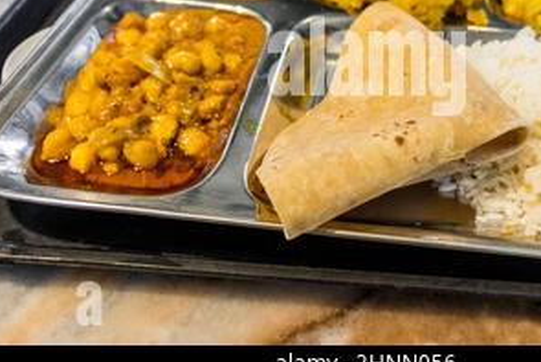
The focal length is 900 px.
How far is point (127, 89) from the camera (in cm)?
45.2
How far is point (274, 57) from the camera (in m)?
0.49
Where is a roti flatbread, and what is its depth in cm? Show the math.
Pixel: (386, 124)
Edges: (266, 193), (475, 70)
Span in the image = √((475 − 266)² + (193 − 70)²) = 243 px
Actual span ≈ 10.7 cm
Depth = focal length × actual span / span in the image = 900 × 10.7 / 243 = 39.6 cm
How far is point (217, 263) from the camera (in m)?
0.38
